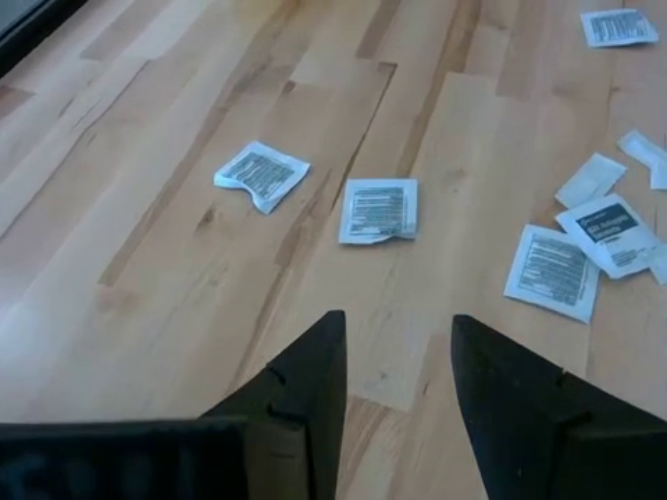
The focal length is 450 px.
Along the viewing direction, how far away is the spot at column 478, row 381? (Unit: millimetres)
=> Depth: 85 millimetres.
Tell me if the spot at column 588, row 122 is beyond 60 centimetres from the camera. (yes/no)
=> No
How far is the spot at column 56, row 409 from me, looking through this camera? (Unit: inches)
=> Estimated at 10.4 inches.
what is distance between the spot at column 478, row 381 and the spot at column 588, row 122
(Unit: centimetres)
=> Close to 32.2 centimetres.
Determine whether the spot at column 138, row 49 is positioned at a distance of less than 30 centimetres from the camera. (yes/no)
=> No
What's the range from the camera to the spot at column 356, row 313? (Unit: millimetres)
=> Roughly 272 millimetres.
